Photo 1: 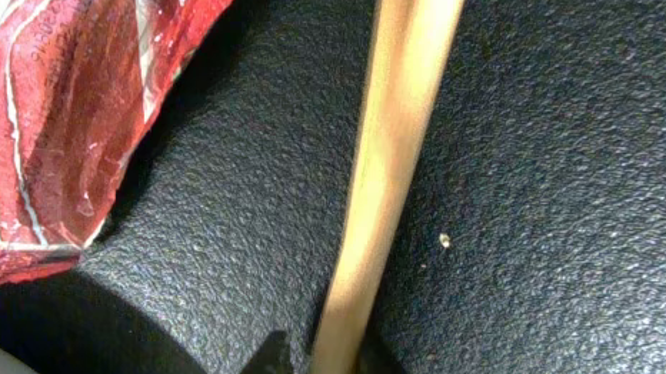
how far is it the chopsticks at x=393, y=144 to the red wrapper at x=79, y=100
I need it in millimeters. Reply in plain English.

Around 61 mm.

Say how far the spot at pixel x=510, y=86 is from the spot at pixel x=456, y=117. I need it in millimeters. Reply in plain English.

Best guess: 11 mm.

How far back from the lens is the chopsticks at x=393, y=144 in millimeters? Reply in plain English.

Roughly 85 mm from the viewpoint.

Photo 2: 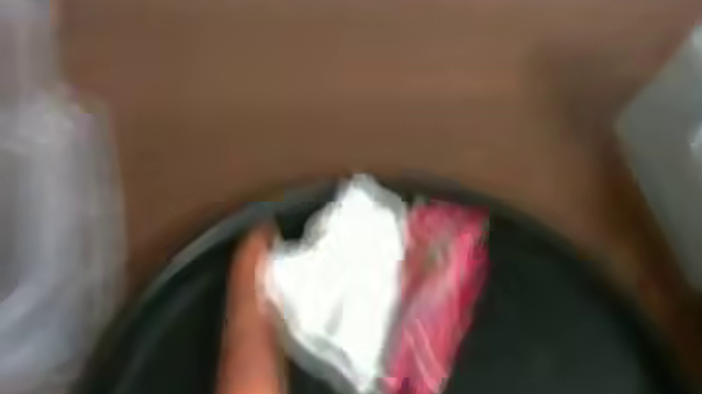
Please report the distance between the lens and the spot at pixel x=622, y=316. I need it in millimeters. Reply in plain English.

The spot at pixel x=622, y=316 sits about 384 mm away.

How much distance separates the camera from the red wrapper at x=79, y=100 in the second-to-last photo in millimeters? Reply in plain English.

Roughly 87 mm.

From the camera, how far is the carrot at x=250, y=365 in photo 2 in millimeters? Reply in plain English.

It's about 312 mm away.

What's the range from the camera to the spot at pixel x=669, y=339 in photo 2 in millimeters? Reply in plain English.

Approximately 390 mm.

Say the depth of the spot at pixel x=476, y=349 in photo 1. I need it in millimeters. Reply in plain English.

Estimated at 97 mm.

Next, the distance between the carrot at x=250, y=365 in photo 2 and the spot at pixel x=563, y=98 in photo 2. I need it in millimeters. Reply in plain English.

Around 357 mm.

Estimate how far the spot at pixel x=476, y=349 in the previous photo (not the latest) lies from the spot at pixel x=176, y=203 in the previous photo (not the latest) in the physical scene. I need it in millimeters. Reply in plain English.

Looks like 73 mm.

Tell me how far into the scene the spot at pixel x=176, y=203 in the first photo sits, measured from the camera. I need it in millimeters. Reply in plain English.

106 mm, roughly.

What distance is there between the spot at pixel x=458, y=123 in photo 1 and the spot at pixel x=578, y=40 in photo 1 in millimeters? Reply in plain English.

Roughly 25 mm.

